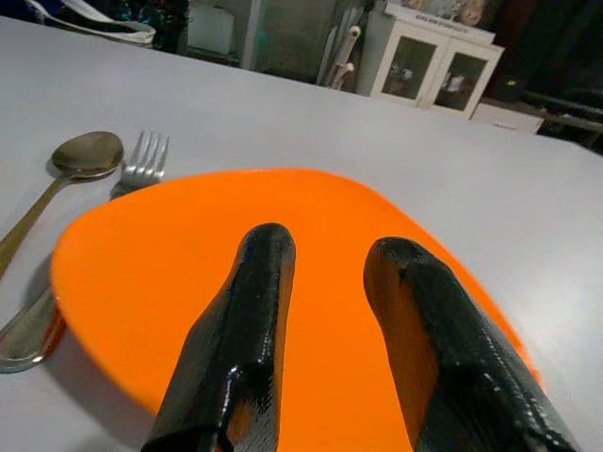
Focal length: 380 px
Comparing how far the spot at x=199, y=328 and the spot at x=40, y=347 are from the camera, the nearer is the spot at x=199, y=328.
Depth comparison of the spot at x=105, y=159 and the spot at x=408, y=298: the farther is the spot at x=105, y=159.
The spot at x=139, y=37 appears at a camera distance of 75.1 cm.
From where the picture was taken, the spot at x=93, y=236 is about 19.2 cm away.
